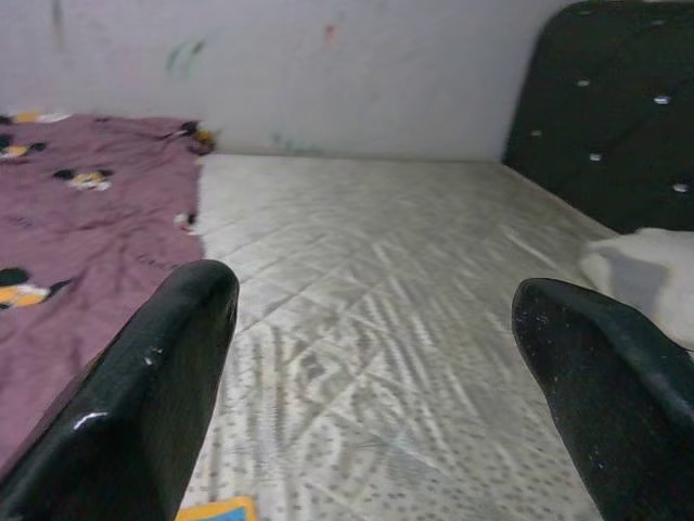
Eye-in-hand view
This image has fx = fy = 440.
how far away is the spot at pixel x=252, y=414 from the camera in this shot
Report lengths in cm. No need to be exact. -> The spot at pixel x=252, y=414 sits 54 centimeters from the camera.
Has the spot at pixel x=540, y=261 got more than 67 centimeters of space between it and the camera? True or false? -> True
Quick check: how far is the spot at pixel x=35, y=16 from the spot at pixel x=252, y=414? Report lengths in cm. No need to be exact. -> As the crow flies, the spot at pixel x=35, y=16 to the spot at pixel x=252, y=414 is 117 centimeters.
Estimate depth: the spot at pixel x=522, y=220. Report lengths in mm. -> Measured from the camera, the spot at pixel x=522, y=220 is 1184 millimeters away.
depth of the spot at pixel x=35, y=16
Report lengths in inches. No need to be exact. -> The spot at pixel x=35, y=16 has a depth from the camera of 43 inches.
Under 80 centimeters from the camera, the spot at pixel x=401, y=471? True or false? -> True
